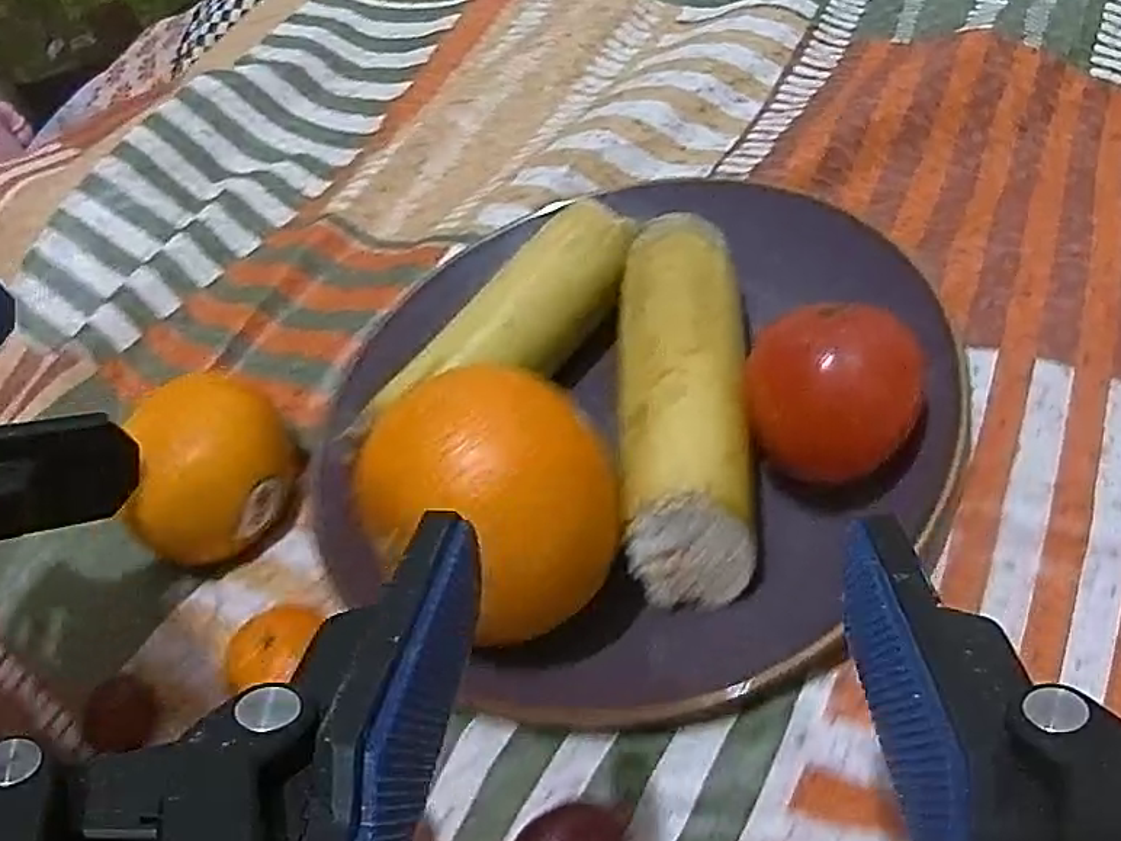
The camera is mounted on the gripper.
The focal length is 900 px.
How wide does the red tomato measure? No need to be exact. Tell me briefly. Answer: Looks like 0.04 meters.
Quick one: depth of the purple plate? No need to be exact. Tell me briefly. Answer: I'd estimate 0.20 meters.
